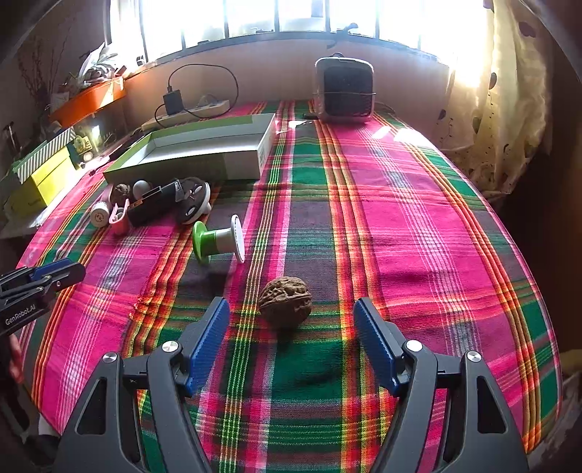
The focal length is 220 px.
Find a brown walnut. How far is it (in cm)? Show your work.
Position in the image: (286, 303)
Opposite edges: (266, 321), (305, 282)
Size in the image = √((305 − 266)² + (321 − 282)²) = 55 px
Physical size ≈ 3.0 cm
Depth = focal length × physical size ÷ size in the image = 220 × 3.0 ÷ 55 = 12.0 cm
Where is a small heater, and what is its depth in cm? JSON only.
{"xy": [344, 89], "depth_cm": 31.7}
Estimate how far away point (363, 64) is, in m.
0.288
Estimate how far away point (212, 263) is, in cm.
15.9
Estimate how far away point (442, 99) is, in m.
0.476
